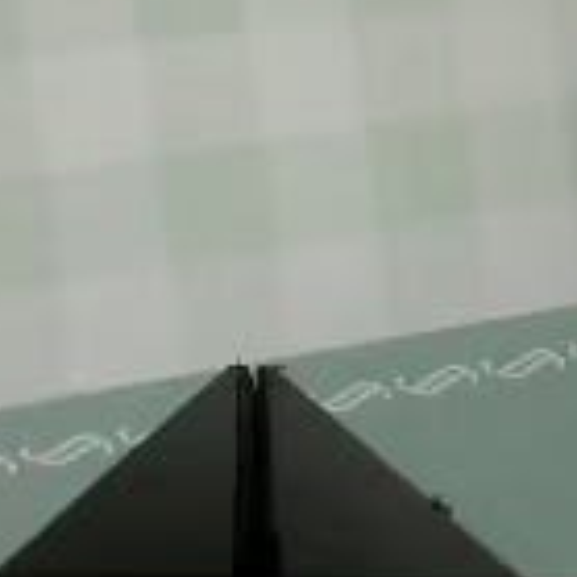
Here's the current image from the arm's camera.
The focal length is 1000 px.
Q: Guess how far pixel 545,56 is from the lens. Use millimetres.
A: 372 millimetres.
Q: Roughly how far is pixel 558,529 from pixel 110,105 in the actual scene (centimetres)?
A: 23.4 centimetres.
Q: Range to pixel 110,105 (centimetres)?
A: 34.4 centimetres.
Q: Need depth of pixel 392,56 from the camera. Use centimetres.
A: 36.1 centimetres.
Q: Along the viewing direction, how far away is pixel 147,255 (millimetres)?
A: 353 millimetres.
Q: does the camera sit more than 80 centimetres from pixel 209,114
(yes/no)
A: No.
